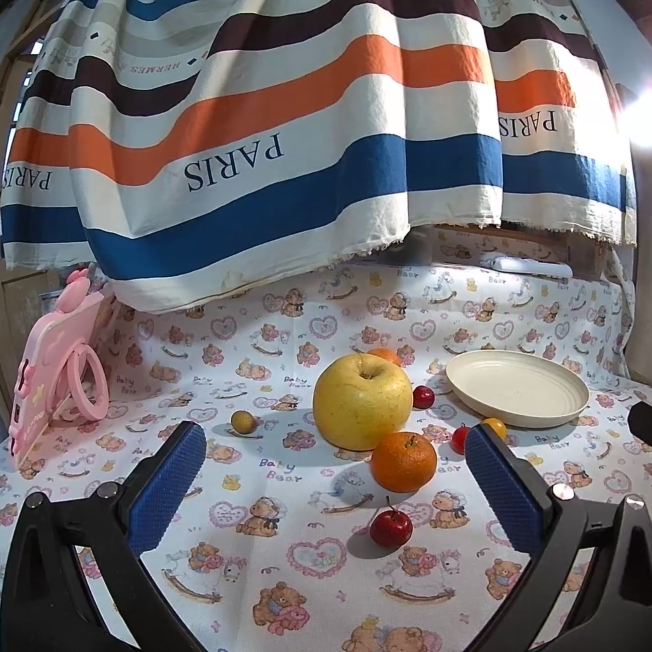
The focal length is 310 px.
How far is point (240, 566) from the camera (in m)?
0.142
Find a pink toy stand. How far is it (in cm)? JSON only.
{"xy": [73, 320], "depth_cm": 23.1}
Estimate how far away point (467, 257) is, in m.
0.470
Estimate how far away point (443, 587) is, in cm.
12.4
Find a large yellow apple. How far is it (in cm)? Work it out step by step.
Position in the image: (363, 394)
Edges: (313, 395), (411, 409)
Span in the image = √((411 − 313)² + (409 − 395)²) = 99 px
Physical span ≈ 8.3 cm
Distance = focal length × physical span ÷ span in the image = 310 × 8.3 ÷ 99 = 26.0 cm
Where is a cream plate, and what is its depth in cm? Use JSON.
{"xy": [525, 390], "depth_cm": 33.7}
